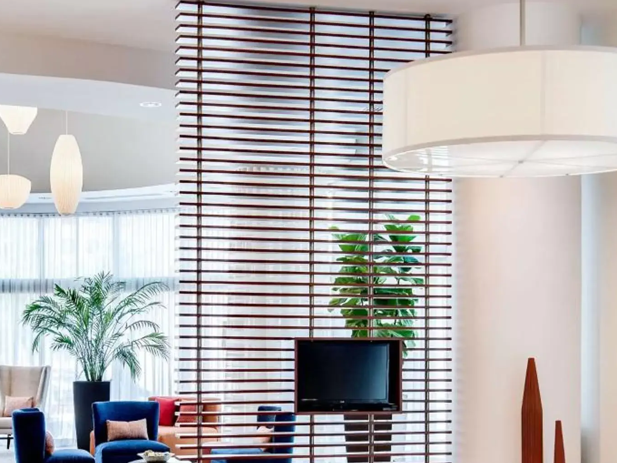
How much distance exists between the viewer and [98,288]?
14.3 m

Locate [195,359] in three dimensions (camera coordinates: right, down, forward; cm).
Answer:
(-74, 84, 741)

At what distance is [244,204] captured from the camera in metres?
7.62

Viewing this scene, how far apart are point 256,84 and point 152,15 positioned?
34.8 inches

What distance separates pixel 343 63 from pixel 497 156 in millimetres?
3206

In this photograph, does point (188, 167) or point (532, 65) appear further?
point (188, 167)

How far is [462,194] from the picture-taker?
26.0 feet

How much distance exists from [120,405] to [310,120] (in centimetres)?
489

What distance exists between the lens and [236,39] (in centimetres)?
757

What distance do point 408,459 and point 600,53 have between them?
4140mm

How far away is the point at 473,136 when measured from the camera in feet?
14.8

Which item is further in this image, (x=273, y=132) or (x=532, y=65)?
(x=273, y=132)

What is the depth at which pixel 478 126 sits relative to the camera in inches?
177

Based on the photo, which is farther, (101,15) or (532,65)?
(101,15)

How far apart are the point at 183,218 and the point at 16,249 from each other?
8228 millimetres

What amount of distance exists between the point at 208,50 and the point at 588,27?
8.80ft

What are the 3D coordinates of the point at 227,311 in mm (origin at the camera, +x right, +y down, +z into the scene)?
(-549, 536, 7622)

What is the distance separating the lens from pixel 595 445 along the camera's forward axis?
7786 mm

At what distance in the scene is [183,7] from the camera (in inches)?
297

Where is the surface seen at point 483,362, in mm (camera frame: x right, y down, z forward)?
(1160, 869, 7627)

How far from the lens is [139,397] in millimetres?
14559
